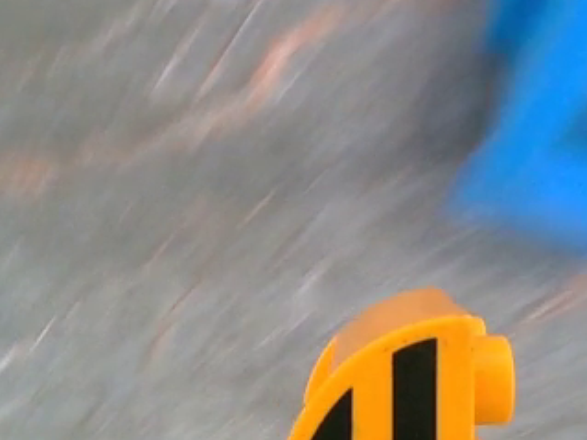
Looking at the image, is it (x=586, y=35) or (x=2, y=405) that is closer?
(x=586, y=35)

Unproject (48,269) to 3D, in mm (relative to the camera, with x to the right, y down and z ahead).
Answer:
(-66, 14, 206)

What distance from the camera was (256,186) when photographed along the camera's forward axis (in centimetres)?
21.1

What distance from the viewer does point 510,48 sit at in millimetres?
220

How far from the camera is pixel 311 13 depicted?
222 mm

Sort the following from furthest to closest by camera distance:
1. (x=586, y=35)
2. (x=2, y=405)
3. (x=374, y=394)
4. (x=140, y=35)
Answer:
1. (x=140, y=35)
2. (x=2, y=405)
3. (x=586, y=35)
4. (x=374, y=394)

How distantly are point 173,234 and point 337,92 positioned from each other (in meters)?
0.06

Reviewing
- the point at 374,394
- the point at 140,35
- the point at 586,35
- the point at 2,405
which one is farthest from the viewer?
the point at 140,35

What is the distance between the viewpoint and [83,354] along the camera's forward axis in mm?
202

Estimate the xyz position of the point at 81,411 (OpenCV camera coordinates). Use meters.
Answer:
(-0.056, 0.051, 0.199)

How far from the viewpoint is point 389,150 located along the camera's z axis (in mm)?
214

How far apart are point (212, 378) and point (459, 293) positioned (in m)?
0.07

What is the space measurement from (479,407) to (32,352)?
0.516ft

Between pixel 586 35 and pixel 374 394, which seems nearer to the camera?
pixel 374 394

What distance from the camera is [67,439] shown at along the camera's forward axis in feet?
0.65

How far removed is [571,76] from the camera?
13.2cm

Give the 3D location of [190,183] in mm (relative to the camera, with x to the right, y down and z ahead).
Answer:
(-28, -10, 211)

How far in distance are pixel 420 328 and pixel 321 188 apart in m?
0.14

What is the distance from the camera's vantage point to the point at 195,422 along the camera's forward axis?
0.652 ft

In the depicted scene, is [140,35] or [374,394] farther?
[140,35]

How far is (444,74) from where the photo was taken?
0.720 feet

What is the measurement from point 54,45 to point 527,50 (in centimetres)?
13.8
